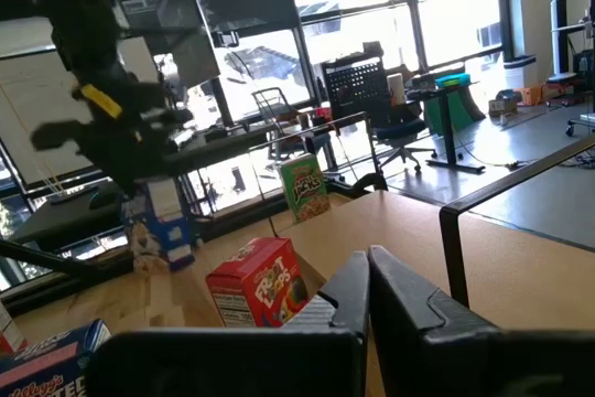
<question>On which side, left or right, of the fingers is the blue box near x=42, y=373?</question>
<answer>Left</answer>
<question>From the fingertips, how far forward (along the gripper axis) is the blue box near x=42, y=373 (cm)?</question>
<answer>7.6 cm</answer>
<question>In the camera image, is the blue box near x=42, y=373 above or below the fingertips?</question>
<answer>Below</answer>
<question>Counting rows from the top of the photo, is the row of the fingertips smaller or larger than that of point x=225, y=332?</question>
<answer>Smaller</answer>
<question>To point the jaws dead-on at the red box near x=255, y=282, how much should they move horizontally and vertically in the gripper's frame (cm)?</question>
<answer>Left 7.6 cm, then down 11.2 cm</answer>
